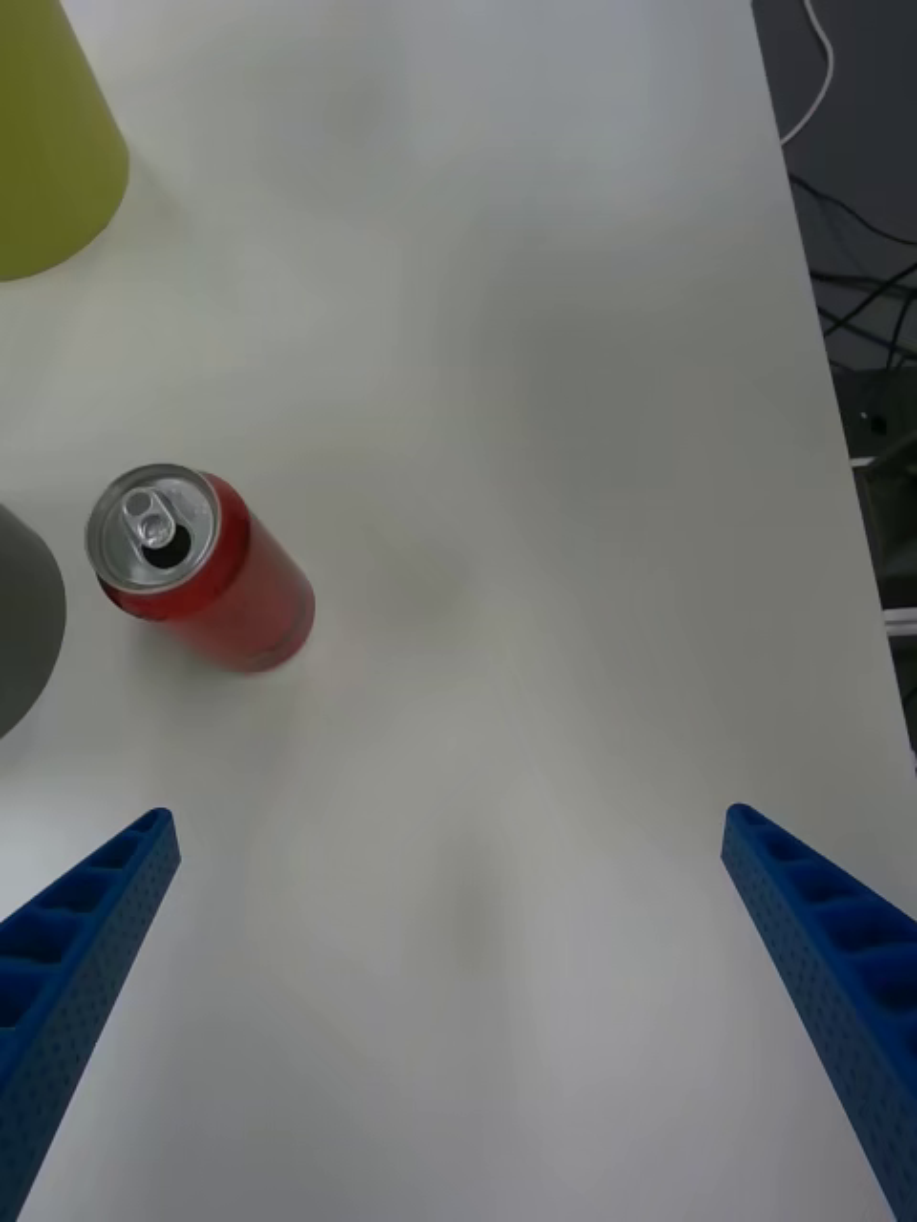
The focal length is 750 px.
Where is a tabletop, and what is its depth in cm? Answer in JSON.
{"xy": [574, 478], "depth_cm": 42.0}
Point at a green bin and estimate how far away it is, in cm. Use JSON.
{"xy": [54, 134], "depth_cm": 43.5}
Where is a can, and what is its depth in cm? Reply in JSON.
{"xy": [201, 573], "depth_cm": 28.5}
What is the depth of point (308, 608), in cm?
39.1
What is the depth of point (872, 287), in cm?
136.2
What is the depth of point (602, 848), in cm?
36.5
